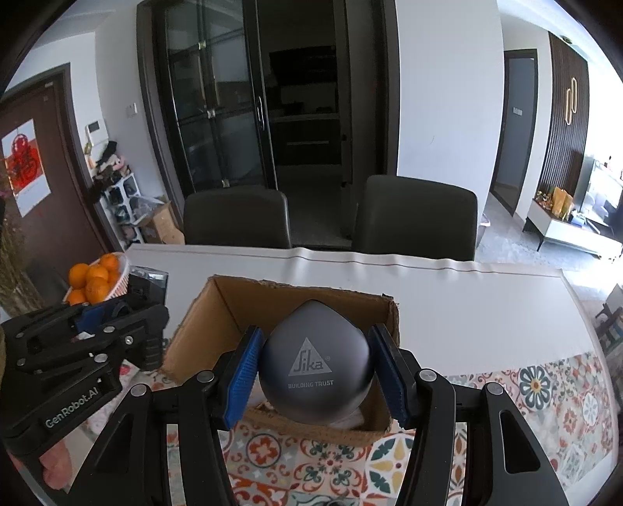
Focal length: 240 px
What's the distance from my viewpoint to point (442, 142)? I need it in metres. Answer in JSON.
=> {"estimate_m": 1.007}
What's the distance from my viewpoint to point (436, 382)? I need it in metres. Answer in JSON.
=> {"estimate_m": 0.069}
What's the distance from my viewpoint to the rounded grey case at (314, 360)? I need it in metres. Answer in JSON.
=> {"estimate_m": 0.096}
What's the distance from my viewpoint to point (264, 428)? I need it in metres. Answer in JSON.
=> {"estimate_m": 0.280}
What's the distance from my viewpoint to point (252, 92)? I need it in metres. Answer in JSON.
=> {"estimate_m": 1.065}
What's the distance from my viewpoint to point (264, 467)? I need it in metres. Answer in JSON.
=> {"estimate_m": 0.234}
